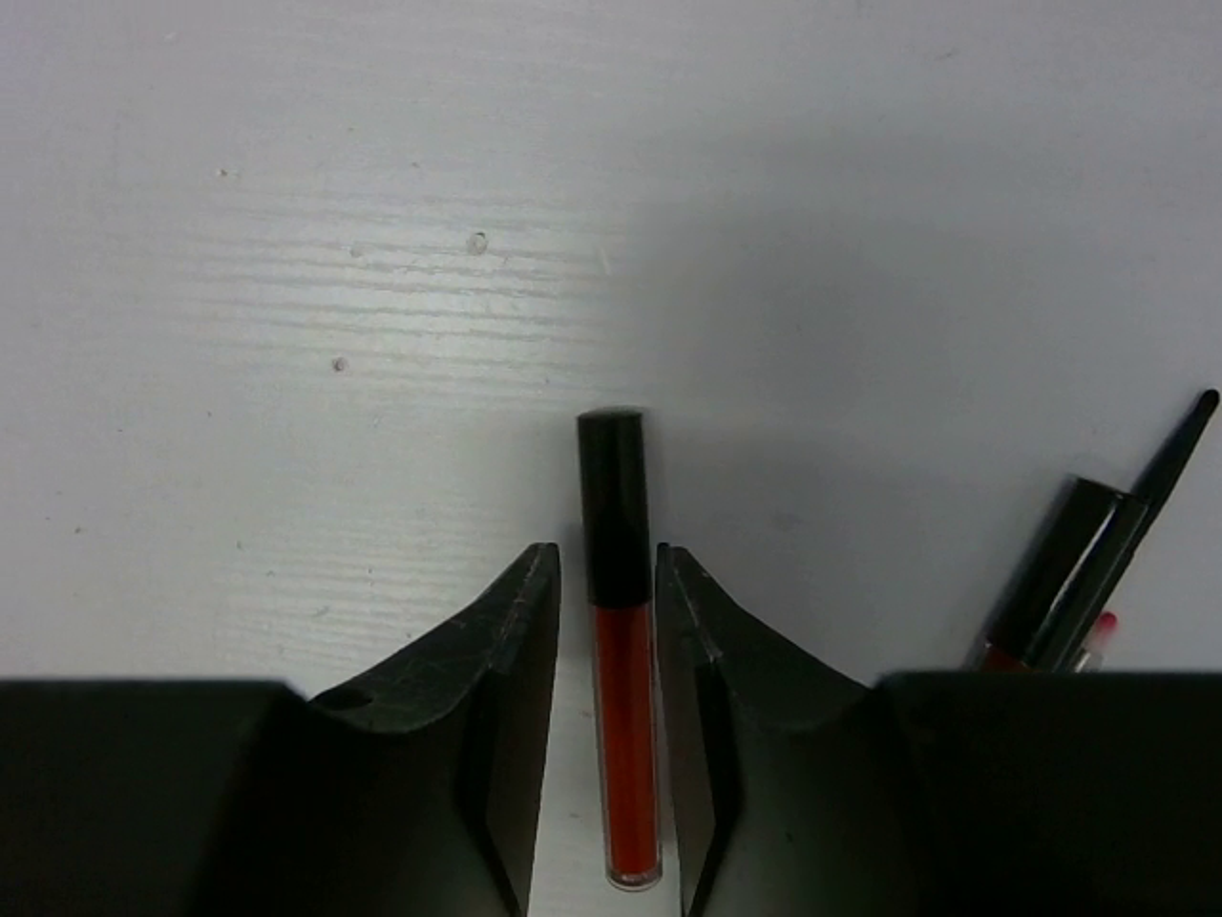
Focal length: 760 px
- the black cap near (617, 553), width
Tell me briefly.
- Around 1.2 centimetres, I'd say.
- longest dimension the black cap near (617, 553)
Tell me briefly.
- Roughly 3.9 centimetres.
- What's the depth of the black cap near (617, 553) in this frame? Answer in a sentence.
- I'd estimate 14.7 centimetres.
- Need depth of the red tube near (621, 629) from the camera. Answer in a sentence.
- I'd say 15.0 centimetres.
